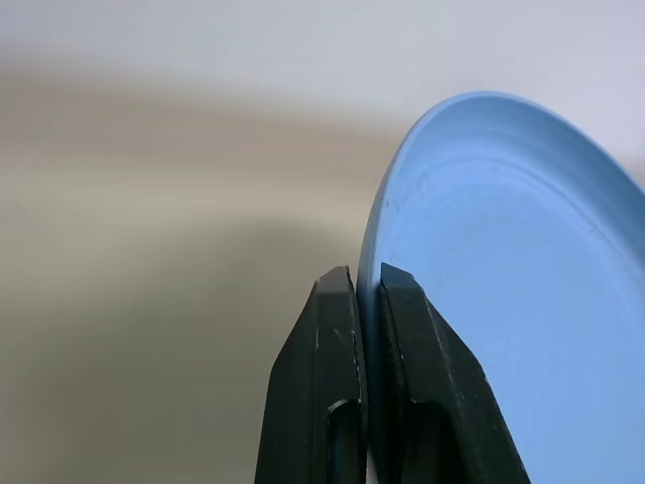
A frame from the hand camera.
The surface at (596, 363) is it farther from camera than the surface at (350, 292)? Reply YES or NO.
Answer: YES
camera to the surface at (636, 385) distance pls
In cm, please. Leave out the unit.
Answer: 15.7
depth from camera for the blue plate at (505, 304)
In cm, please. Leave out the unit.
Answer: 13.8
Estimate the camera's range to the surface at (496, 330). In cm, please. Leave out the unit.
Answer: 13.1
